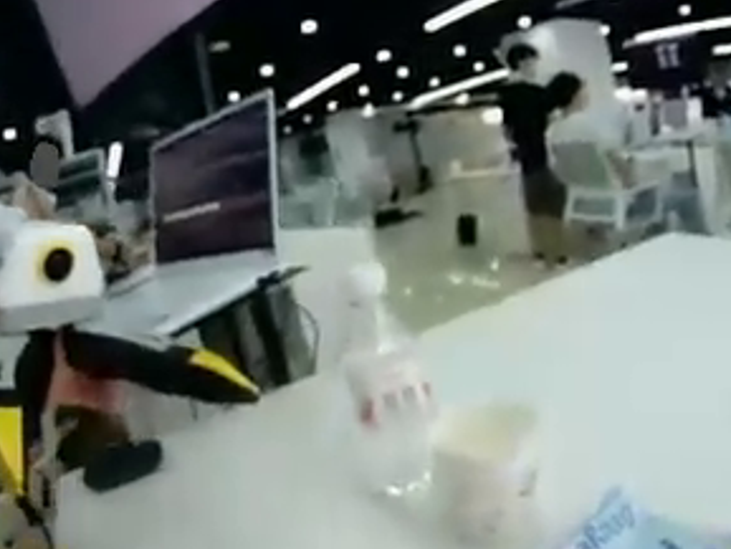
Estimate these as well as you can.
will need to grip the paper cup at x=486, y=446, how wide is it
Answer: roughly 2.5 in
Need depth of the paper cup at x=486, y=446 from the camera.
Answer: I'd estimate 12.2 in.
